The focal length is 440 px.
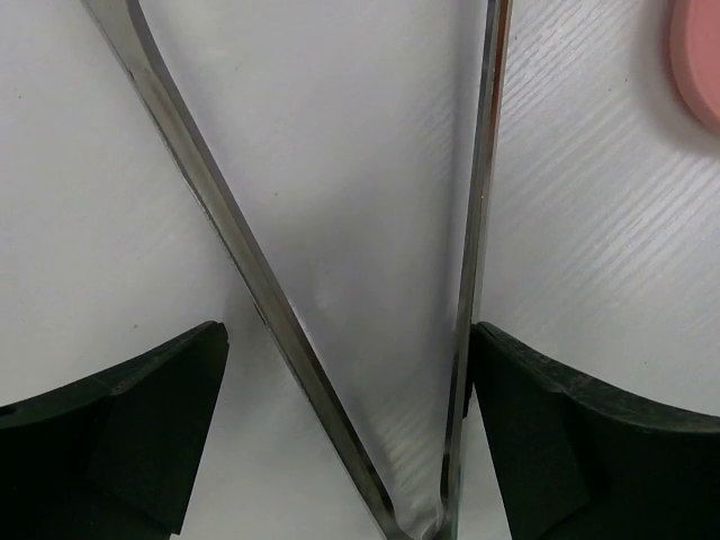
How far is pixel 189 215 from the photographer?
0.145m

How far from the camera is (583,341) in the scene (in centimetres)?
14.6

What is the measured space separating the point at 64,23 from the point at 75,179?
0.047 metres

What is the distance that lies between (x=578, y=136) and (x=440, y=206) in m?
0.046

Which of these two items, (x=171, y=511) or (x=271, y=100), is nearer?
(x=171, y=511)

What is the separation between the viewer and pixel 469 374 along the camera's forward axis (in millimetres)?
148

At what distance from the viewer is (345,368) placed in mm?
153

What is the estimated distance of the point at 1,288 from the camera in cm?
15.5

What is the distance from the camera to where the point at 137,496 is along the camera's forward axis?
0.091 meters

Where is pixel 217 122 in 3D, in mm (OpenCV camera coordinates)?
(-46, -49, 139)

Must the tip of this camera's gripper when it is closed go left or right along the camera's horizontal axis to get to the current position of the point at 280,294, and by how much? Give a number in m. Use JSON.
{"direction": "left", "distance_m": 0.022}

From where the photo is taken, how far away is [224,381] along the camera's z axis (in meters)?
0.157

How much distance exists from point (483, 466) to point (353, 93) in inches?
5.29

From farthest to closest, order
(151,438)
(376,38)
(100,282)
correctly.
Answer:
(100,282) → (376,38) → (151,438)

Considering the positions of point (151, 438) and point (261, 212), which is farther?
point (261, 212)

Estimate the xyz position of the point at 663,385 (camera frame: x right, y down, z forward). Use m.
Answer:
(0.102, 0.037, 0.147)

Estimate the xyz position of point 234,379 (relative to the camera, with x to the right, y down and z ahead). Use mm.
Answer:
(-46, 37, 156)

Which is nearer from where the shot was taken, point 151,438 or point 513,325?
point 151,438

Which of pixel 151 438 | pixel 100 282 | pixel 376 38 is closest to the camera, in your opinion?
pixel 151 438

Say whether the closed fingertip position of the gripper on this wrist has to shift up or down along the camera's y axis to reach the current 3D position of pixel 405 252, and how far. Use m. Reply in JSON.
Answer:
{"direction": "up", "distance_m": 0.024}

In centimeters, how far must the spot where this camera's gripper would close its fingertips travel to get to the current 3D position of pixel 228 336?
4.1

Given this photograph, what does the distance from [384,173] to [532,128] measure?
0.047 m

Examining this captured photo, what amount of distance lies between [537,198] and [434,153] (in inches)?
1.38

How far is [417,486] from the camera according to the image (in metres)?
0.161

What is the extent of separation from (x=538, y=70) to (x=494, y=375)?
9.0 cm

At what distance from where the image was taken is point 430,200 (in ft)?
0.458

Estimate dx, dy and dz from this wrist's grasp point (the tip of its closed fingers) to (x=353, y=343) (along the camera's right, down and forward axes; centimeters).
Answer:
(0.3, 0.7, 0.1)
